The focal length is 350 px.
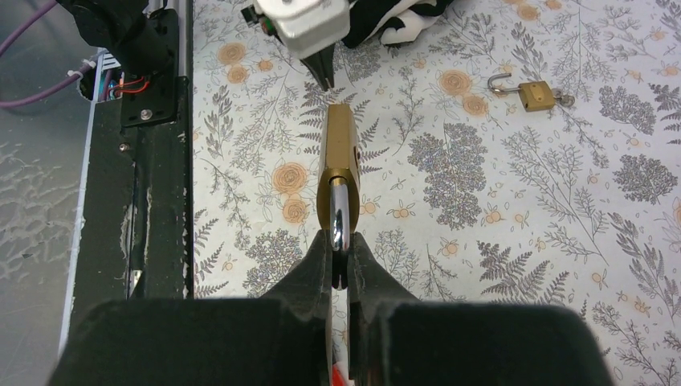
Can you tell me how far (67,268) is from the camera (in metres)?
0.372

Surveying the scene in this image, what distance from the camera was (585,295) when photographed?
330 mm

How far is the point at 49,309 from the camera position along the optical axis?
1.169 feet

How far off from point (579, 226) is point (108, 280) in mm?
495

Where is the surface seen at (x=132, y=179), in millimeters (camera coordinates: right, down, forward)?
(-249, -20, 407)

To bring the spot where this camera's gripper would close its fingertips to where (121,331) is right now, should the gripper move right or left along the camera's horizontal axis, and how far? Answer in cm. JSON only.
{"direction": "left", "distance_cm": 2.0}

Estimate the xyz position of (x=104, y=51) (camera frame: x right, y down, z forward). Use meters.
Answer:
(-0.343, -0.209, 0.493)

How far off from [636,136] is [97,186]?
62.7 cm

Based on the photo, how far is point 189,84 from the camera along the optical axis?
468 millimetres

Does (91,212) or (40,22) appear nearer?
(91,212)

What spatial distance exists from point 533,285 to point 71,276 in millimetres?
478

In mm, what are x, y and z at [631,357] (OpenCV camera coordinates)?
(258, 144, 308)

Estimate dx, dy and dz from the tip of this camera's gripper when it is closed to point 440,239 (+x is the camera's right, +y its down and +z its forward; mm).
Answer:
(101, 26, 211)

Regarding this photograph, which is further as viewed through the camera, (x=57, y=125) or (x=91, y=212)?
(x=57, y=125)

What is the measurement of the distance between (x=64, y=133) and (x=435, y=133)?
1.538 ft

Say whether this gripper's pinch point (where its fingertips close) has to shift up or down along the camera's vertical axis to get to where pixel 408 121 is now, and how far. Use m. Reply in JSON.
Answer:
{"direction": "up", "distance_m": 0.108}

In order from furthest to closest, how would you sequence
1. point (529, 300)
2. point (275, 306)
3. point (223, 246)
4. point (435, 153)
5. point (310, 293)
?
1. point (435, 153)
2. point (223, 246)
3. point (529, 300)
4. point (310, 293)
5. point (275, 306)

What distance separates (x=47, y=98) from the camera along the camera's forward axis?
0.468m

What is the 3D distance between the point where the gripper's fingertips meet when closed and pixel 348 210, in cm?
2.6

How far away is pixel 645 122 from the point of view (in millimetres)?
395

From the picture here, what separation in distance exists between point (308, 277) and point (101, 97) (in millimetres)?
512

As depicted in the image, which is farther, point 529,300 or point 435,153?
point 435,153

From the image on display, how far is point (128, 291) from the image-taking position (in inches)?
14.11

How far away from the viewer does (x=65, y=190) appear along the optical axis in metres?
0.410

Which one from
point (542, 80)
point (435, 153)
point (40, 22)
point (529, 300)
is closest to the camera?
point (529, 300)

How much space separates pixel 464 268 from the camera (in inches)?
13.66

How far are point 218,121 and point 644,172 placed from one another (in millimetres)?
493
